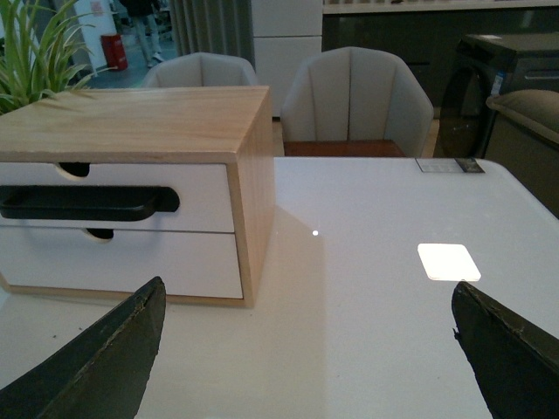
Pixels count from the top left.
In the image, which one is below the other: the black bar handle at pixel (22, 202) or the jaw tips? the jaw tips
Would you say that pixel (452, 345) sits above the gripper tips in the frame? no
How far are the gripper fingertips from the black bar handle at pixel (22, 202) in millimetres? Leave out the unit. 365
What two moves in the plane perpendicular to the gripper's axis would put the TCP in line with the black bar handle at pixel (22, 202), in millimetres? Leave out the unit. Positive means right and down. -268, 95
